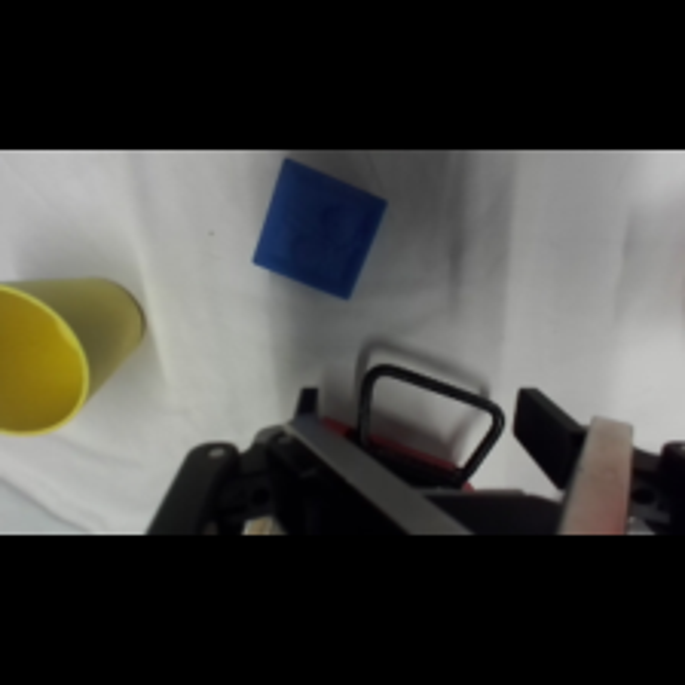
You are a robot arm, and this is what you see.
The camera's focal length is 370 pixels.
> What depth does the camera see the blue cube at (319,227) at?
About 19.7 centimeters.
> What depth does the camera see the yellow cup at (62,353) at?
About 25.2 centimeters.
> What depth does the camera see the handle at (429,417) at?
About 28.6 centimeters.
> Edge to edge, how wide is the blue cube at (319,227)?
About 5.6 centimeters.
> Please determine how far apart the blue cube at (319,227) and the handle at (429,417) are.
About 16.7 centimeters.
